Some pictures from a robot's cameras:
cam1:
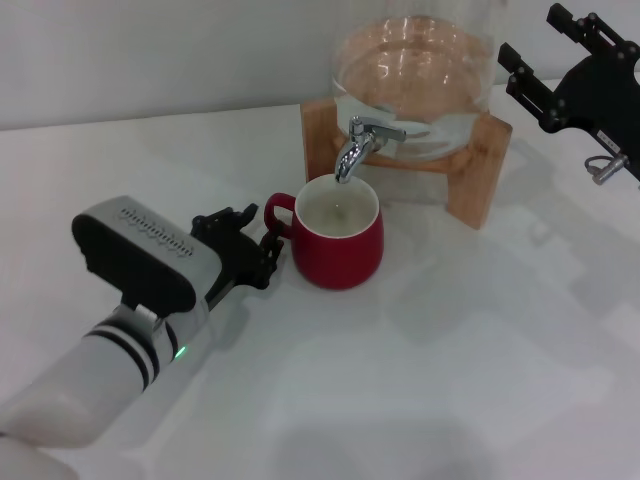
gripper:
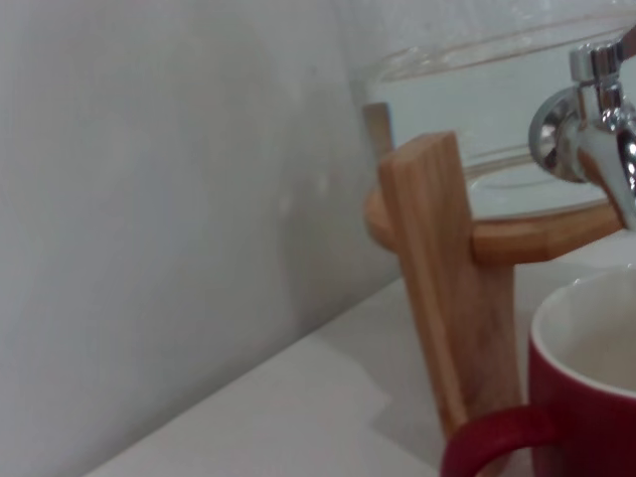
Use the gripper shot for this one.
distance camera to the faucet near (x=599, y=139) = 0.192 meters
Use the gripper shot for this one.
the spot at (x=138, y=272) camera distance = 0.347 meters
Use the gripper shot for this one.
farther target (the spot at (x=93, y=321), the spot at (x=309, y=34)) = the spot at (x=309, y=34)
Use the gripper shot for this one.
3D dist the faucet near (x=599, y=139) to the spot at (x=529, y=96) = 0.040 meters
